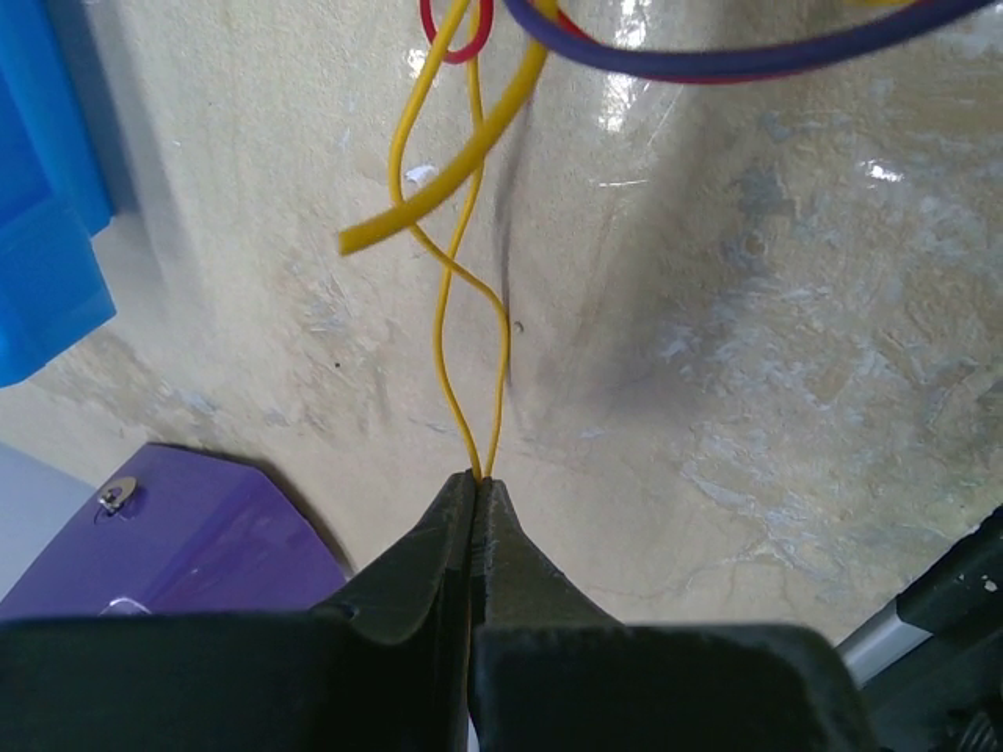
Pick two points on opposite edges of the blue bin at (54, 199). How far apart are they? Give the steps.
True size ≈ 7.9 cm
Edge pixels: (57, 47), (57, 354)
Size in pixels = 354 − 47 = 307 px
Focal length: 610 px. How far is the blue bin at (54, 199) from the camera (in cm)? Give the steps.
Distance = focal length × true size ÷ size in pixels = 610 × 7.9 ÷ 307 = 15.7 cm
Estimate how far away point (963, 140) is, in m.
0.092
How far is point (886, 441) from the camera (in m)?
0.133
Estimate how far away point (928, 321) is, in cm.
11.3
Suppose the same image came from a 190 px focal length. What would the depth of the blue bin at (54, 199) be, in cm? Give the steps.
Distance = focal length × true size ÷ size in pixels = 190 × 7.9 ÷ 307 = 4.9 cm
